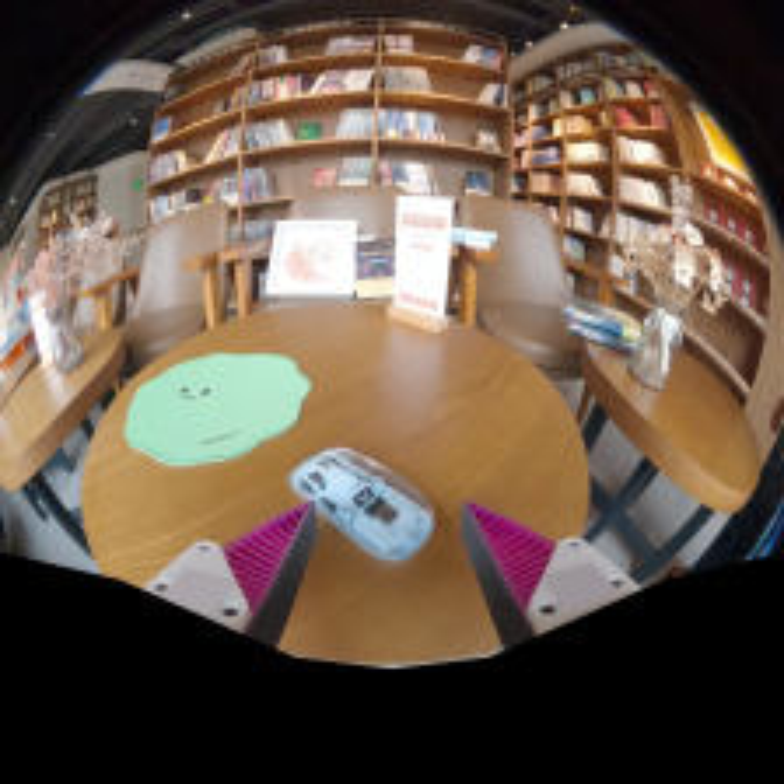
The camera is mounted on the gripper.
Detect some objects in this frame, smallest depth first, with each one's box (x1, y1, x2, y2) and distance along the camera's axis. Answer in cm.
- transparent computer mouse: [290, 448, 434, 560], 20.4 cm
- green mouse pad: [126, 354, 312, 466], 30.2 cm
- white sign stand: [388, 196, 455, 332], 43.8 cm
- framed picture: [266, 220, 357, 298], 95.4 cm
- book: [357, 238, 396, 298], 96.8 cm
- brown leather chair: [88, 200, 231, 374], 97.0 cm
- brown leather chair: [458, 196, 581, 378], 108.0 cm
- book: [340, 158, 371, 186], 151.0 cm
- book: [466, 172, 490, 196], 166.7 cm
- book: [312, 168, 336, 186], 171.1 cm

